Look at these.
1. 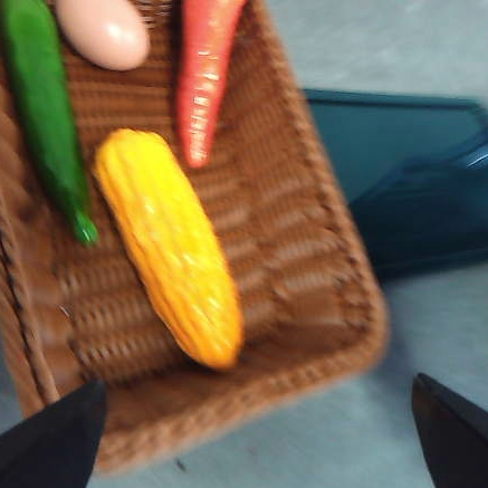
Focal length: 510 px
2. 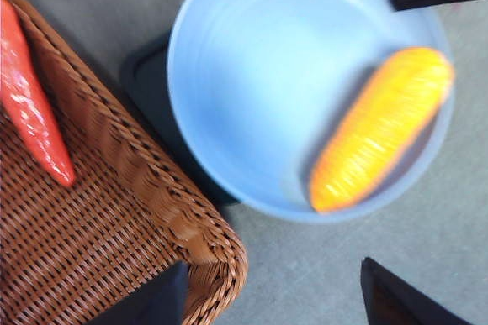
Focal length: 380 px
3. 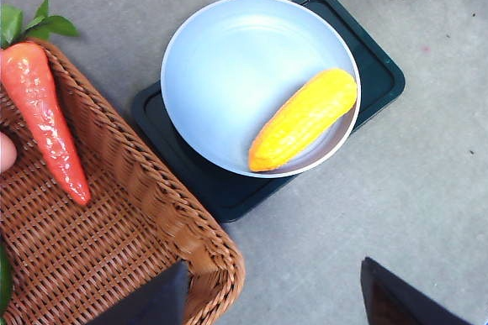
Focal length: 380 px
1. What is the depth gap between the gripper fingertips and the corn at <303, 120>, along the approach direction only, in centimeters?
approx. 24.7 centimeters
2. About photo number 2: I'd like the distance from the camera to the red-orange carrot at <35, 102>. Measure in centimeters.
approx. 28.7 centimeters
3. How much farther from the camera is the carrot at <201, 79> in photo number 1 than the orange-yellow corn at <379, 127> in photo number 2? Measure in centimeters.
4.4 centimeters
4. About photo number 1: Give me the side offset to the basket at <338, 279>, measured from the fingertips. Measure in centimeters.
4.6 centimeters to the right
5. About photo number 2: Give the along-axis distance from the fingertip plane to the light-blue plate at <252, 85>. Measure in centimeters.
approx. 21.3 centimeters
